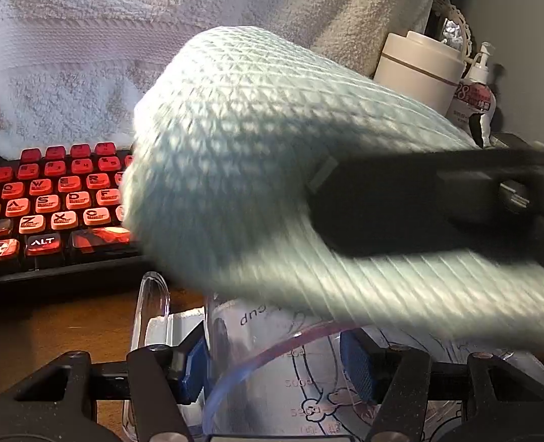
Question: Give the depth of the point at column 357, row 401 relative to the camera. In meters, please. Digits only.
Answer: 0.146

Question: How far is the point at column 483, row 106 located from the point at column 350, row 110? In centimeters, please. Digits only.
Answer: 42.4

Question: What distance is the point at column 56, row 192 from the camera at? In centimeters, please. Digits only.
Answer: 19.3

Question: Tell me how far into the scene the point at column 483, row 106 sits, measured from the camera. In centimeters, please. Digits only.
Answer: 39.5

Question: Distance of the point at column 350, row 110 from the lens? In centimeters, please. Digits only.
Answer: 7.3

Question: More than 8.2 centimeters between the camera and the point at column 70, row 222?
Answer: Yes.

